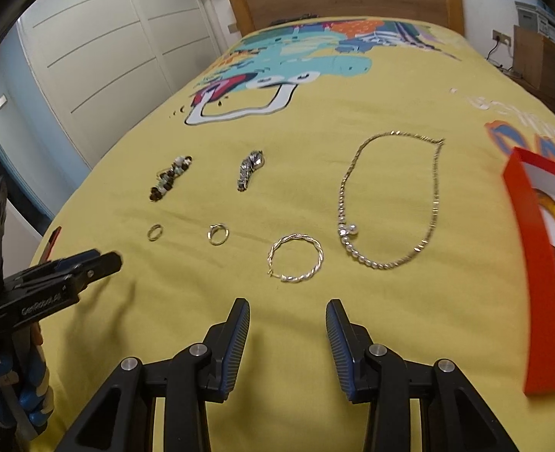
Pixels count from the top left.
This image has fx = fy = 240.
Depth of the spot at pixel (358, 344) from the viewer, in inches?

Depth: 3.1 inches.

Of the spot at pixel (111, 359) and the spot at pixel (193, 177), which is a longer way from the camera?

That's the spot at pixel (193, 177).

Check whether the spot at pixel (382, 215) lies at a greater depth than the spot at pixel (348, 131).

no

